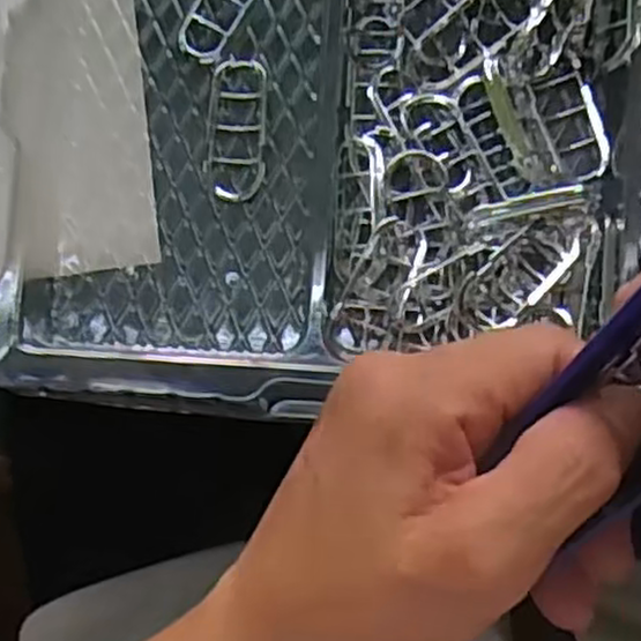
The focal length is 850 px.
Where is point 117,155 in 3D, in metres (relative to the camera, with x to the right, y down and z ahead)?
(-0.078, -0.063, 0.323)

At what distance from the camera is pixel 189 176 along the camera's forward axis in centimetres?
32.4

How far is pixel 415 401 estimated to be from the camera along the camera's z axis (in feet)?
0.716

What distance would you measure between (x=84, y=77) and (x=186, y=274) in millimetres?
86

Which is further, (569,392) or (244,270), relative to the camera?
(244,270)

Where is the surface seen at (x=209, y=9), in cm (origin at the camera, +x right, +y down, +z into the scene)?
(-4.2, -11.9, 32.6)

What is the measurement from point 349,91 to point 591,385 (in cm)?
14.7

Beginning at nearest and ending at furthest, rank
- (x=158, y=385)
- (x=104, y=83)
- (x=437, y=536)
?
1. (x=437, y=536)
2. (x=158, y=385)
3. (x=104, y=83)

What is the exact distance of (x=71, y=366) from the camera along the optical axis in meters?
0.294

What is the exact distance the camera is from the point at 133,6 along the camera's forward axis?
0.330m

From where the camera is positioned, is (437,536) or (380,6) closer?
(437,536)

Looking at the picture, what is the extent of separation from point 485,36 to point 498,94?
0.028 meters

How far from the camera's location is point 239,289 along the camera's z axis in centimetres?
31.8

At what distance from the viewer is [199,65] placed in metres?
0.325

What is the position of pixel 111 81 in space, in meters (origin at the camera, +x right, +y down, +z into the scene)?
(-0.081, -0.092, 0.326)

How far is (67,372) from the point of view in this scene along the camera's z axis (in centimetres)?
29.3

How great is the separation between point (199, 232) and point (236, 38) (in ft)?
0.248

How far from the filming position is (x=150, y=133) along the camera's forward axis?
32.6 centimetres

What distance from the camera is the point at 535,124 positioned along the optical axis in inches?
12.21

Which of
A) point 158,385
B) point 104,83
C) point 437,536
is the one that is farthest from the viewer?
point 104,83

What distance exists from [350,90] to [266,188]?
0.047 m

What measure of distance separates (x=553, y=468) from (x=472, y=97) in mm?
155

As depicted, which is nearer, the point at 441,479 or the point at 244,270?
the point at 441,479
